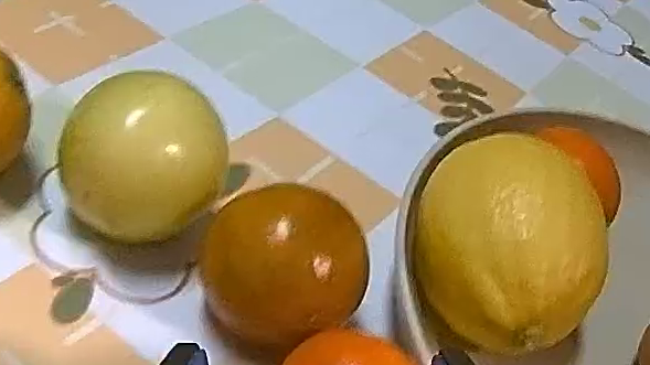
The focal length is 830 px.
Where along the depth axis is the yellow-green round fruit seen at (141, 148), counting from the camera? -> 21.0cm.
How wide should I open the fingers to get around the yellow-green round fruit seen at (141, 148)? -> I'd put it at 4.7cm.
